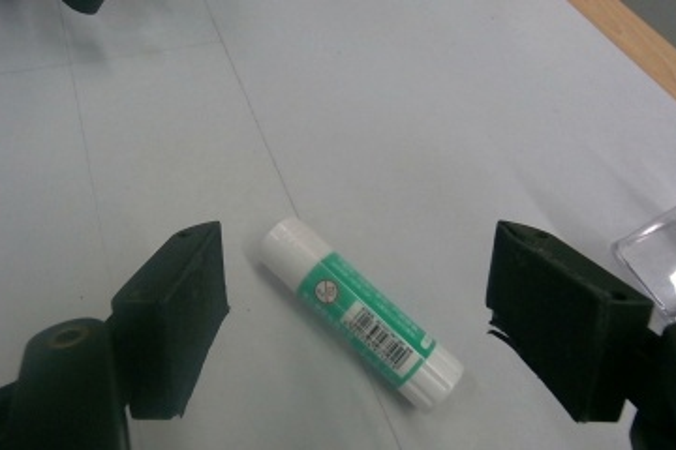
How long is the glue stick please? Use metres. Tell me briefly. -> Best guess, 0.095 metres.
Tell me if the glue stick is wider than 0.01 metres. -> Yes.
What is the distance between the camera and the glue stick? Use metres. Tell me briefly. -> It's about 0.162 metres away.
